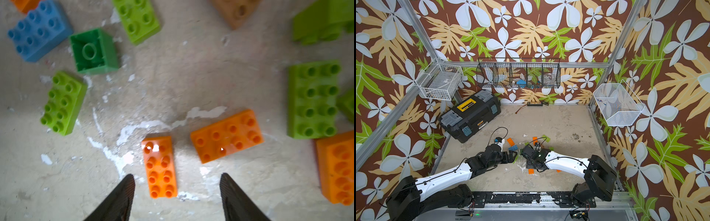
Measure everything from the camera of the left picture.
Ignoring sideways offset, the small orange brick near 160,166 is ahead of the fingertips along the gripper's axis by 3.0 cm.
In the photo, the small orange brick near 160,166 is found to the left of the gripper.
